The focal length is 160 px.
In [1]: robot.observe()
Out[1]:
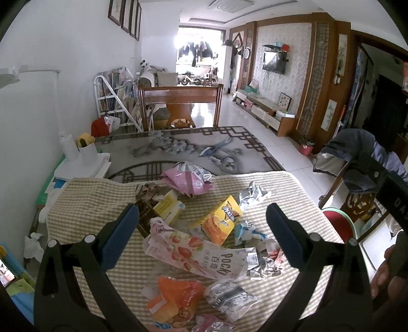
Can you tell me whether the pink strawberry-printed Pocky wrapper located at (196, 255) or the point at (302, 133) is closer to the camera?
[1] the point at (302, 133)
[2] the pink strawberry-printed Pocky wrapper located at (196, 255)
2

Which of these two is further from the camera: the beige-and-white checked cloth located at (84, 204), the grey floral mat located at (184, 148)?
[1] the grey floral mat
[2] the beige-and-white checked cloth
1

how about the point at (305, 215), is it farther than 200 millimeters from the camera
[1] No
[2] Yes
2

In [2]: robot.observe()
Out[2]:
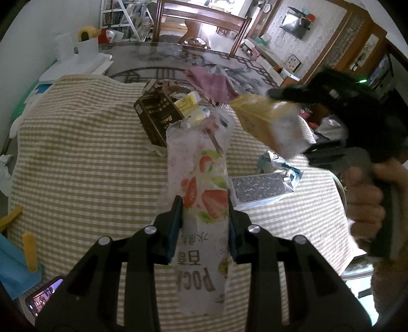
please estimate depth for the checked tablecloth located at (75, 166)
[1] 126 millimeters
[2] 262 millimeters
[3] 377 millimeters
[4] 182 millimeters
4

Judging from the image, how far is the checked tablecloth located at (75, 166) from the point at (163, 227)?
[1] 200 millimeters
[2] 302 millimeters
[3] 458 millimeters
1

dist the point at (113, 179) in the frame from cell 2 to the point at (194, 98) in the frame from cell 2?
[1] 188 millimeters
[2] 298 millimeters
1

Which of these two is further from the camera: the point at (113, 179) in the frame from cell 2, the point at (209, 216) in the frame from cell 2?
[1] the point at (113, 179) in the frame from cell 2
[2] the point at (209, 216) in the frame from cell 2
1

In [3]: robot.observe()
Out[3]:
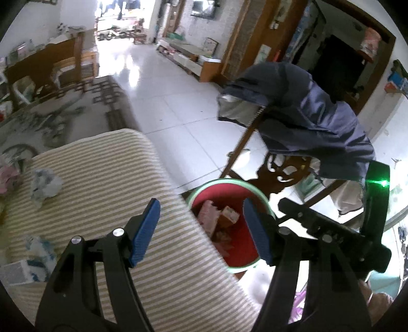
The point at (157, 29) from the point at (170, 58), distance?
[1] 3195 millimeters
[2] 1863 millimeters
2

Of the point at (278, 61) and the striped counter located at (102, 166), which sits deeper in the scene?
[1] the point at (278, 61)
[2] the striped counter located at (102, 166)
1

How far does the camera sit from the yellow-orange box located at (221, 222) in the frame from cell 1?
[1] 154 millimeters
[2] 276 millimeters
2

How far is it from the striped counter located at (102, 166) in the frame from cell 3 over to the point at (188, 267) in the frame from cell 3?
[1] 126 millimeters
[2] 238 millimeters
2

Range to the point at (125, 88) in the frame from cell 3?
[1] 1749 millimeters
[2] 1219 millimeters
1

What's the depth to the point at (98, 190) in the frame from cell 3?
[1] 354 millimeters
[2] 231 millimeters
2

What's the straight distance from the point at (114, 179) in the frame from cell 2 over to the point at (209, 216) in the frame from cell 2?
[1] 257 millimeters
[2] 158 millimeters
2

